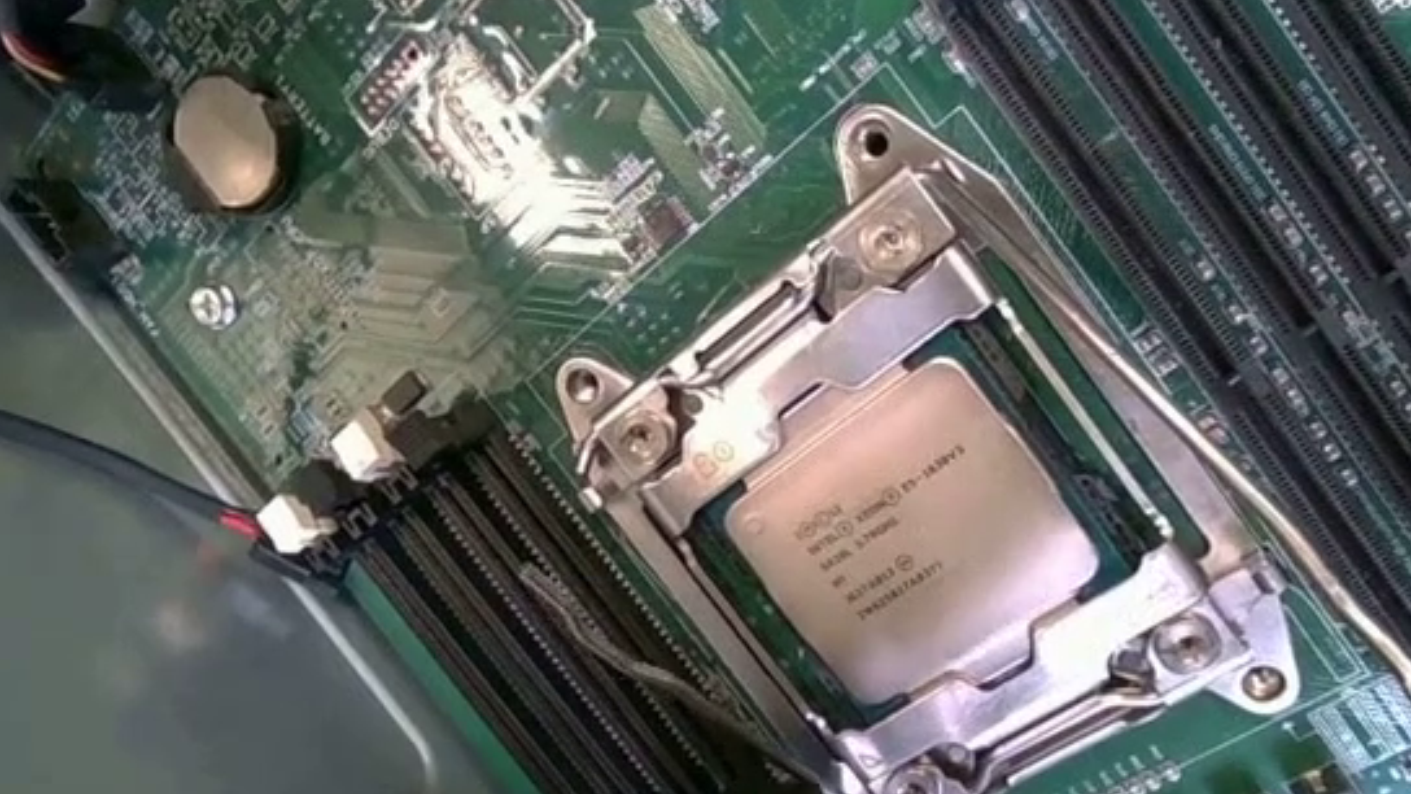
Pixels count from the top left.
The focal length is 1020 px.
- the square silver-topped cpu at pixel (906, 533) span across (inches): 1.7
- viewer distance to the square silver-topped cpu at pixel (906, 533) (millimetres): 148
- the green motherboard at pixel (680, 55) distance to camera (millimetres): 145
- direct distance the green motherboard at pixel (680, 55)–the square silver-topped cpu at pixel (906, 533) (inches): 3.0
